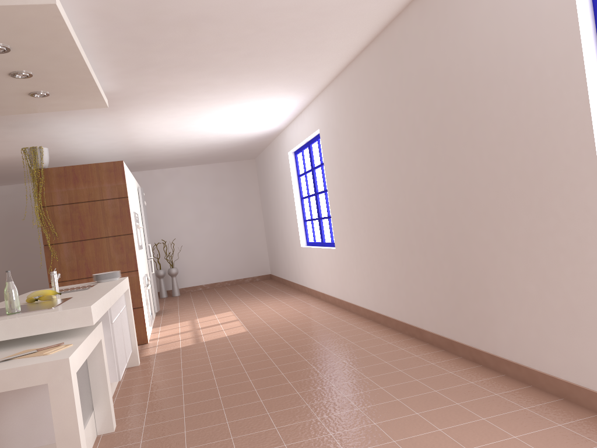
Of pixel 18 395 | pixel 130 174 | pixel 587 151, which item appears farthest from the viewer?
pixel 130 174

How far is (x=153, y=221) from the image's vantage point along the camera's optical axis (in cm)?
1019

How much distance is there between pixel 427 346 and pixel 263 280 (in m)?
6.88

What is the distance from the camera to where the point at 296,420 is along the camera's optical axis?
2840 millimetres

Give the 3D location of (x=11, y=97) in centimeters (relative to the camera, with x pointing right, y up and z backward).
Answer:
(-226, 99, -407)

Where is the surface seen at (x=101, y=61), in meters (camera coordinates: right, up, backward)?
(-1.50, 1.24, -3.94)

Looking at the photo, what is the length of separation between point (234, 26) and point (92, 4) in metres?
0.97

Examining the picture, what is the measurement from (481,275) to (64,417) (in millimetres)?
2429

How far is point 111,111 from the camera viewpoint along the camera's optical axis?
5.41m

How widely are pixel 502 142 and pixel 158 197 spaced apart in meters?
8.34

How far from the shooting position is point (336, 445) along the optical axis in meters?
2.47

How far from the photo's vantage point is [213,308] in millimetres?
7595

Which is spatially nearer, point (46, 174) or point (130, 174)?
point (46, 174)

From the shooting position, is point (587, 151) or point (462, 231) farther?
point (462, 231)

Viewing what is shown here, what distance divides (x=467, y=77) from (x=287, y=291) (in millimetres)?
5738

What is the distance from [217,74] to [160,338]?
118 inches

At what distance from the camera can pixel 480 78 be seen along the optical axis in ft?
9.76

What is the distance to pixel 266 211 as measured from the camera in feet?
33.7

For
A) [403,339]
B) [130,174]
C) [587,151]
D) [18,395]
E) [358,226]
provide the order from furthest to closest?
[130,174] > [358,226] > [403,339] > [18,395] > [587,151]

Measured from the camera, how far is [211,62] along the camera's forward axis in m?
4.30

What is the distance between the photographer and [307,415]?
2893 mm

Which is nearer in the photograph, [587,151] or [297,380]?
[587,151]

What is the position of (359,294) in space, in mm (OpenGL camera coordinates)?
(650, -756, -5516)
